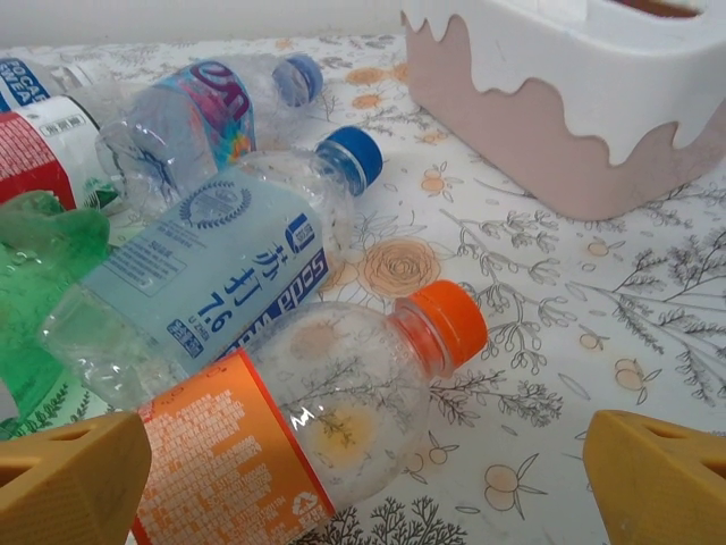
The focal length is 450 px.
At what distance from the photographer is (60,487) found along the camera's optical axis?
0.227ft

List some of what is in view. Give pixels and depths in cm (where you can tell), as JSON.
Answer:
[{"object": "blue-capped soda-water bottle", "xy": [214, 273]}, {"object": "green bottle", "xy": [47, 260], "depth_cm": 17.1}]

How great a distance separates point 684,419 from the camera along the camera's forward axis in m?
0.161

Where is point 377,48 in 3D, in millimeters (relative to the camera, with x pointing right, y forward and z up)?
(11, 380, 191)

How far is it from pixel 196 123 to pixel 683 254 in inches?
9.28

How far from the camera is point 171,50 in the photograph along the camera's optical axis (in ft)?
1.367

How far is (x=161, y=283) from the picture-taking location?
15.4 centimetres

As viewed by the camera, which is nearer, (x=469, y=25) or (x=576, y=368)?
(x=576, y=368)

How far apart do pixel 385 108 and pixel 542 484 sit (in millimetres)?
254

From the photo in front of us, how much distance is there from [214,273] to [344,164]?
9.0 centimetres

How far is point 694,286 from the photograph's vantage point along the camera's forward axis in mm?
197

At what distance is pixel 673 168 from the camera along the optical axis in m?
0.210

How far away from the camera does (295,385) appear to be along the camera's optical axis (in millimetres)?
124

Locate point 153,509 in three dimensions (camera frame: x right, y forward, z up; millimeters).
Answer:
(-49, 103, -55)

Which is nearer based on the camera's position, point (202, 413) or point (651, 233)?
point (202, 413)

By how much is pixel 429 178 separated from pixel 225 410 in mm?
187

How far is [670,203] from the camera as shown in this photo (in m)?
0.231
